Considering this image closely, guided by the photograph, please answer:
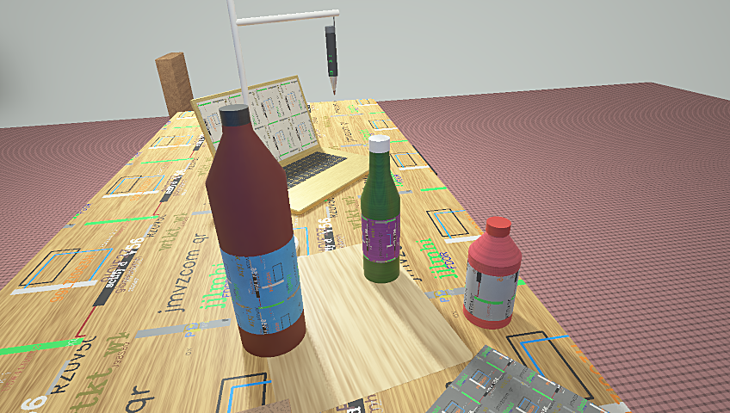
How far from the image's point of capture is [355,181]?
101.3 centimetres

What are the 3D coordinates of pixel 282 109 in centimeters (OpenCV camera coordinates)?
(-22.5, -26.5, 112.6)

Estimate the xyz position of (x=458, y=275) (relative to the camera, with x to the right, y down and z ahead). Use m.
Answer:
(0.152, 0.112, 0.668)

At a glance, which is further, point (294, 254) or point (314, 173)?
point (314, 173)

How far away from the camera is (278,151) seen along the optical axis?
1107 mm

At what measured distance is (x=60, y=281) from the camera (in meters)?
0.69

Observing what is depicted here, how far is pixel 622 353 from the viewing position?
1.42 metres

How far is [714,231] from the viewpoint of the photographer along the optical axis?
209.2 centimetres

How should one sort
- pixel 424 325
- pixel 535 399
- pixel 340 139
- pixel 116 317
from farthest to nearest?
pixel 340 139 > pixel 116 317 > pixel 424 325 > pixel 535 399

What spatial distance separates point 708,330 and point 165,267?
181.1 cm

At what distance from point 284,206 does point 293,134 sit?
0.73 m

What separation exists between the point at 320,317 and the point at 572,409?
0.33 meters

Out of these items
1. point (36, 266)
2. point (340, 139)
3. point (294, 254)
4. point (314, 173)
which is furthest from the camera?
point (340, 139)

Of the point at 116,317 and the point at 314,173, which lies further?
the point at 314,173

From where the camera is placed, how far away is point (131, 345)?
556 millimetres

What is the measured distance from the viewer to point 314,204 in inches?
35.46

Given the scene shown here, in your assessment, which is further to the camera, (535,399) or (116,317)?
(116,317)

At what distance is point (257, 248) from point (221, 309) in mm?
215

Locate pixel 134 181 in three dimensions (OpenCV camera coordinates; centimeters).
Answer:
(-59.7, -6.4, 106.8)

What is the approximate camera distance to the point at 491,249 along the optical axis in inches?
20.38

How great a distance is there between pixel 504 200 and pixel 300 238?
6.428 ft

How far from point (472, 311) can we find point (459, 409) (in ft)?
0.53

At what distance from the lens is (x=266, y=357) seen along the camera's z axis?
529mm
